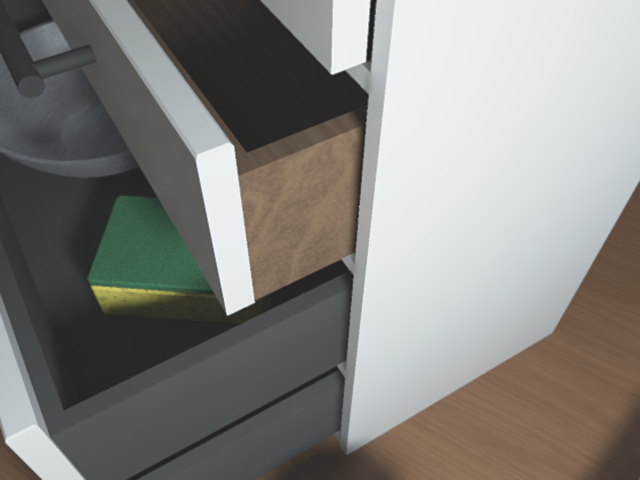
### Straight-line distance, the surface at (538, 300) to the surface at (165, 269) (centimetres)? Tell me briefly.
It's about 23.4 cm.

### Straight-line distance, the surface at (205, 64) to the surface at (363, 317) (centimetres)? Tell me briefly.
It's about 16.5 cm.

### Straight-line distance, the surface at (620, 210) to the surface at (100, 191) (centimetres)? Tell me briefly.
It's about 32.4 cm.

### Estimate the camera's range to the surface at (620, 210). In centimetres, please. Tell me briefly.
It's 37.7 cm away.

